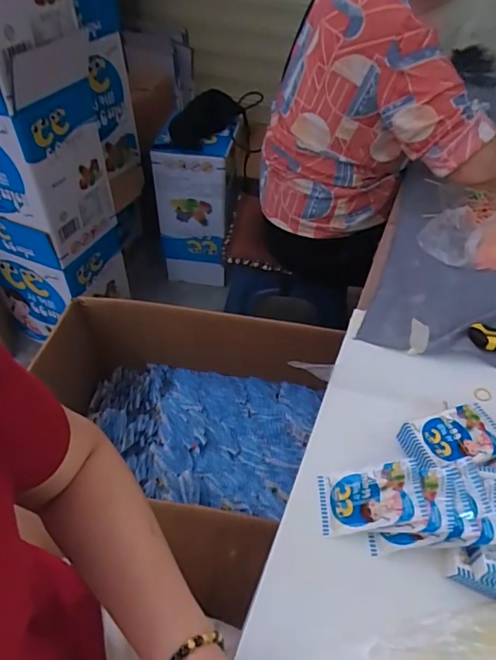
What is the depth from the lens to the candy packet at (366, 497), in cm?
47.6
